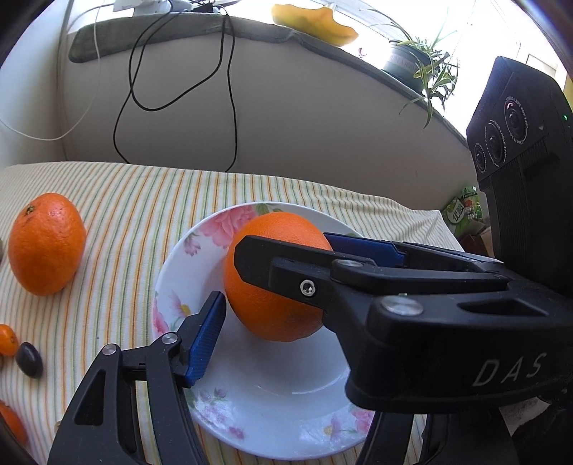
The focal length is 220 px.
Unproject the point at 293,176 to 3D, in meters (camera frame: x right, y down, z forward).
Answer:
(0.024, -0.137, 0.485)

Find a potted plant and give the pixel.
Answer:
(415, 64)

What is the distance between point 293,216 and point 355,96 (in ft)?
1.219

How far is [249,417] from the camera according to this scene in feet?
0.267

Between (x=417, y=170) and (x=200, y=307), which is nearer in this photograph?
(x=200, y=307)

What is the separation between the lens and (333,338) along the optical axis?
5.63 inches

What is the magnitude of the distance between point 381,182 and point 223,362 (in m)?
0.562

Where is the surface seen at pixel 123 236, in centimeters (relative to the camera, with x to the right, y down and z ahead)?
(-12.7, 0.0, 14.2)

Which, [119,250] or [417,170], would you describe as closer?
[119,250]

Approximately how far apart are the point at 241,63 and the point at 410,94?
0.348 meters

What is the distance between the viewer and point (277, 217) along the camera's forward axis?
0.117m

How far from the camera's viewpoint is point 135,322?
0.361 feet

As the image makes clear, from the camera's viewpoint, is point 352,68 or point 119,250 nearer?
point 119,250

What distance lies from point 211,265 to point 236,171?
35.8 centimetres

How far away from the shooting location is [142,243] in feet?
0.477

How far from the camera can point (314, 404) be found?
0.102m

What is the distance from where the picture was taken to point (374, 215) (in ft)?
0.888

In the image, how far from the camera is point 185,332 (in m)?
0.077
